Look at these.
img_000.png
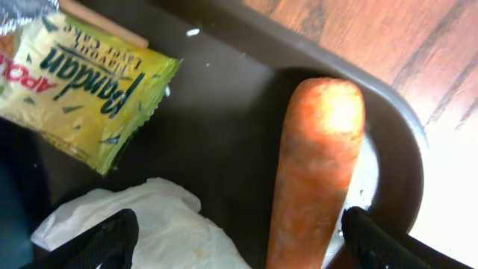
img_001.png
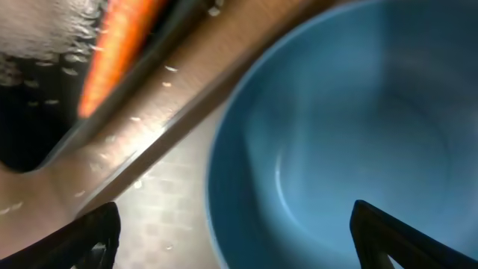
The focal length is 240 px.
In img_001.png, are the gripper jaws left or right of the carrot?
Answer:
right
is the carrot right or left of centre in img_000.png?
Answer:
right
